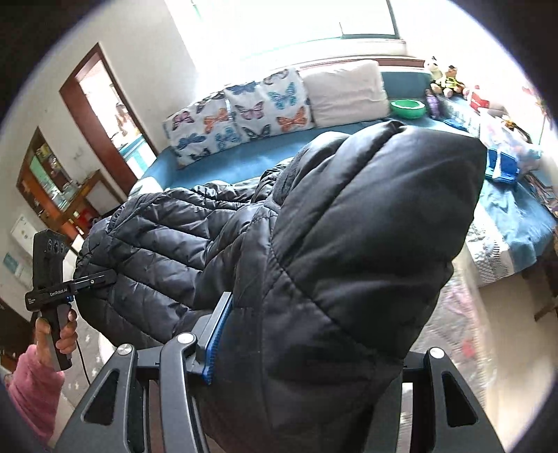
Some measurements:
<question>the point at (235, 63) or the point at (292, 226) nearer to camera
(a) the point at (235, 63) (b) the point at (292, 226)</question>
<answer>b</answer>
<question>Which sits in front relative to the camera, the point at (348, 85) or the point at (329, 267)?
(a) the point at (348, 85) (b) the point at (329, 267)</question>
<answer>b</answer>
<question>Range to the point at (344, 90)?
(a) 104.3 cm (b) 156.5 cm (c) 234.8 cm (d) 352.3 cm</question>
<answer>a</answer>
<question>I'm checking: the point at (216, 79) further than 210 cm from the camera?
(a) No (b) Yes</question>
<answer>a</answer>
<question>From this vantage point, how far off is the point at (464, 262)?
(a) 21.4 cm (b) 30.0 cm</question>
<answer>a</answer>
